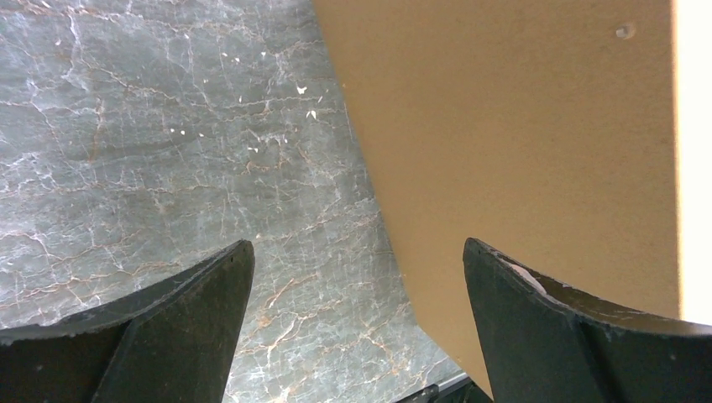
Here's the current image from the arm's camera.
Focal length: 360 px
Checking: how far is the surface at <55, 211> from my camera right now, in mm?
Around 221 millimetres

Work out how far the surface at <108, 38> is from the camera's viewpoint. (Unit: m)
Around 0.236 metres

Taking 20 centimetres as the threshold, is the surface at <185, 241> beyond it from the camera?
Yes

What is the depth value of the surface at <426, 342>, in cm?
Around 49.7 centimetres

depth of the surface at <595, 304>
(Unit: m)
Around 0.082 metres

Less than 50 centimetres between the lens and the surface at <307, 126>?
Yes

